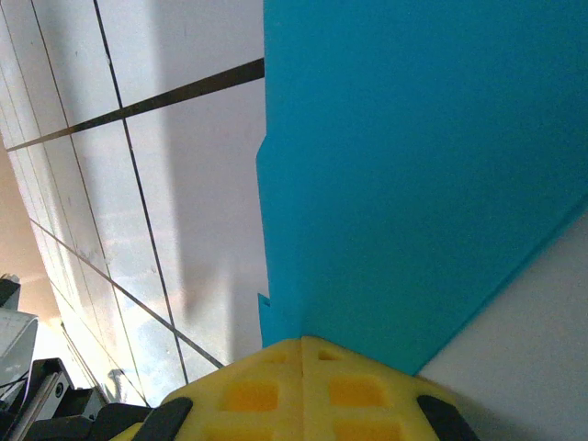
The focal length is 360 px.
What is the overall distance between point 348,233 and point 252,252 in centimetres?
4.0

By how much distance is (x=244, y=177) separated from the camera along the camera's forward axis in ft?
0.309

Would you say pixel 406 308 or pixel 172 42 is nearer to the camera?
pixel 406 308

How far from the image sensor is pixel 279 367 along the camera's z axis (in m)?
0.074

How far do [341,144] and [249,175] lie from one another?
3.5 cm

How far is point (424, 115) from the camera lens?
0.052 m

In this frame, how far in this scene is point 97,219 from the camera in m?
0.225

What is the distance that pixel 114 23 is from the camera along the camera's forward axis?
0.418 feet

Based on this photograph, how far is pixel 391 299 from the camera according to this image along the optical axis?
66mm

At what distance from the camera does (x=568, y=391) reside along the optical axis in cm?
5.0

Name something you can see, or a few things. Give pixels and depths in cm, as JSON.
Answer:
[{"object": "blue paper", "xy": [413, 175], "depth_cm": 5.6}]

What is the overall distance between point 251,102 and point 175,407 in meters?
0.065

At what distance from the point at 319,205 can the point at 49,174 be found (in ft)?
1.070

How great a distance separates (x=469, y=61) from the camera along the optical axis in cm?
4.6

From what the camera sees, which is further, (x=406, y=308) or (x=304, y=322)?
(x=304, y=322)

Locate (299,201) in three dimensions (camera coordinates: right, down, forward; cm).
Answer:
(0.1, -0.5, 7.6)

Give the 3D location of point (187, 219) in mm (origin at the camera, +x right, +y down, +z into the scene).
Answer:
(-37, -2, 127)

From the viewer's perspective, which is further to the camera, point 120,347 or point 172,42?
point 120,347
